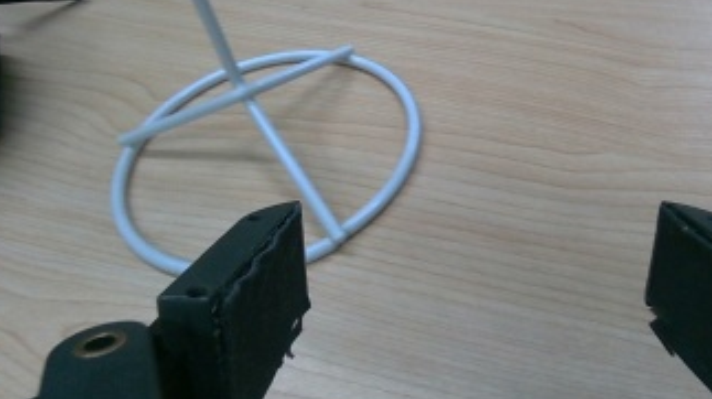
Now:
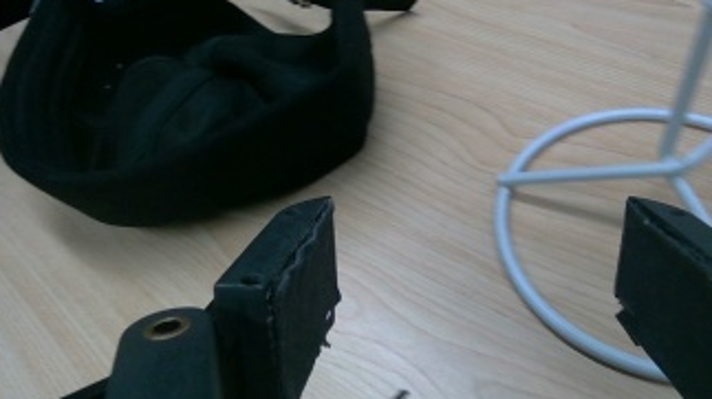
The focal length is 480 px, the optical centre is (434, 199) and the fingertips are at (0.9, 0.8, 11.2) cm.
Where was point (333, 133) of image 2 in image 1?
out of view
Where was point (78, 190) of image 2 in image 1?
out of view
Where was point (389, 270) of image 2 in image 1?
[0, 249]
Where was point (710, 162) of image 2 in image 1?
[326, 88]
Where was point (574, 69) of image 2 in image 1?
[229, 30]
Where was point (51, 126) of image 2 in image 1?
out of view
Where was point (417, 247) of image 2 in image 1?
[34, 221]
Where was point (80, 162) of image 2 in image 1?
out of view
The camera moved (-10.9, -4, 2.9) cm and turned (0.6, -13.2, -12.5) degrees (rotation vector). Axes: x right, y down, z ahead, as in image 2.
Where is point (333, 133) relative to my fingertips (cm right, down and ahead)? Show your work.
Match in image 1: out of view, so can't triangulate
Estimated depth ≈ 21.8 cm
Right of the camera = (x - centre x) * depth / focal length = (333 - 434) * 21.8 / 480 = -4.6 cm
Down from the camera = (y - centre y) * depth / focal length = (133 - 199) * 21.8 / 480 = -3.0 cm
From the fingertips = (right, down, depth) - fingertips = (-4.6, -3.0, 21.8) - (0.9, 0.8, 11.2) = (-5.5, -3.8, 10.6) cm
Would the fingertips close on that exact spot? no
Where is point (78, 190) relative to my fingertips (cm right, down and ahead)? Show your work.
Match in image 1: out of view, so can't triangulate
Estimated depth ≈ 19.7 cm
Right of the camera ≈ -14.8 cm
Down from the camera ≈ -0.4 cm
From the fingertips = (right, down, depth) - fingertips = (-14.8, -0.4, 19.7) - (0.9, 0.8, 11.2) = (-15.7, -1.2, 8.5) cm
Would the fingertips close on that exact spot? no
